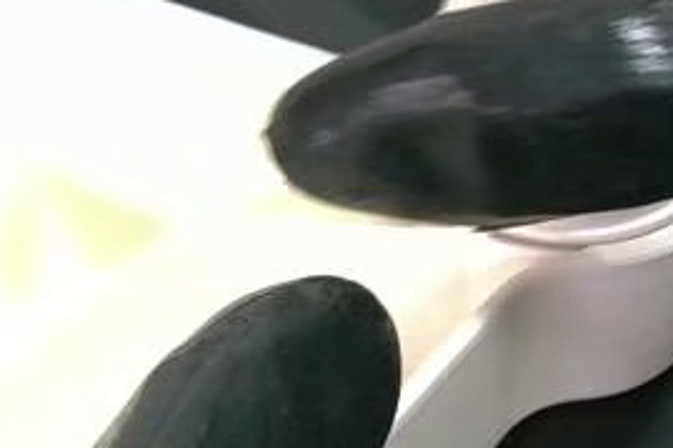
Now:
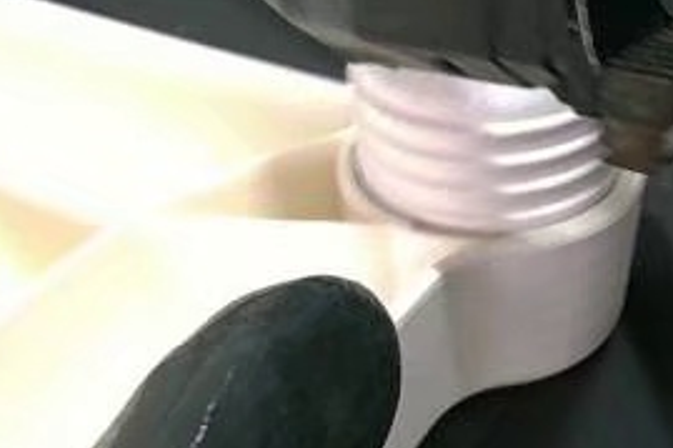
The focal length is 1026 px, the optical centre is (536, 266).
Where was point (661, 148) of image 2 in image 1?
moved
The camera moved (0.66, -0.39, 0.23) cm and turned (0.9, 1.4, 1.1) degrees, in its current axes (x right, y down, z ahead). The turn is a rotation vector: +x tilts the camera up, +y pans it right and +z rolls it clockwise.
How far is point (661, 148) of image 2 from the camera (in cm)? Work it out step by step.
Match in image 1: it moved, so can't triangulate
Depth by eye ~ 10.8 cm
